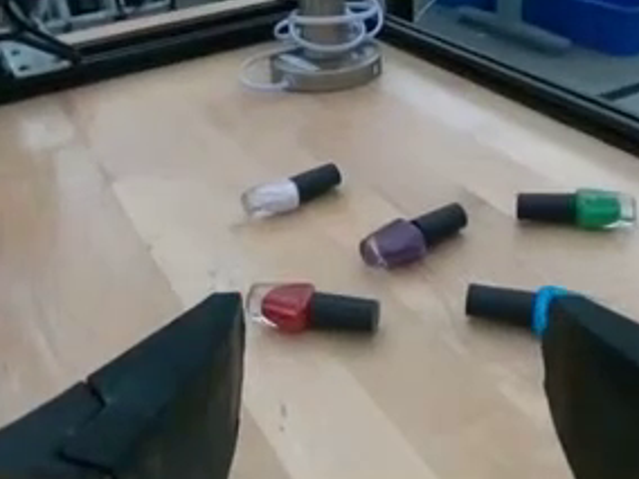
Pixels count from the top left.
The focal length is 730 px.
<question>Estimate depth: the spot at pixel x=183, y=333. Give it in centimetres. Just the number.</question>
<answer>9.0</answer>
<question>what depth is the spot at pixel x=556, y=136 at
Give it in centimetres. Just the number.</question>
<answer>49.5</answer>
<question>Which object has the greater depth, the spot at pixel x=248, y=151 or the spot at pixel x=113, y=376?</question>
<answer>spot at pixel x=248, y=151</answer>
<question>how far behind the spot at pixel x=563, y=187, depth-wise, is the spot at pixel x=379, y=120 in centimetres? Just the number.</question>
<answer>10.4</answer>
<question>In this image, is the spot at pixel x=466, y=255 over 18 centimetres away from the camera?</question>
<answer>yes</answer>
